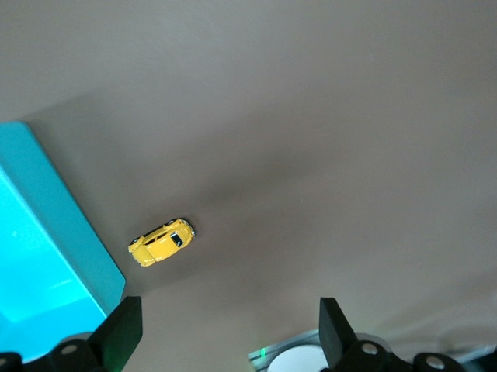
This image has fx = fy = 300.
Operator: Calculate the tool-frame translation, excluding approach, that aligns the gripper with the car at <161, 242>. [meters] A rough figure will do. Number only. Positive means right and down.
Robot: -0.12, 0.04
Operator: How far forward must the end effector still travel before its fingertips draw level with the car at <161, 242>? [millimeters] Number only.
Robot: 275
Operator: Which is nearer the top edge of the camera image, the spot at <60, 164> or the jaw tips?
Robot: the spot at <60, 164>
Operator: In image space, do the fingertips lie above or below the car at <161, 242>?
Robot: below
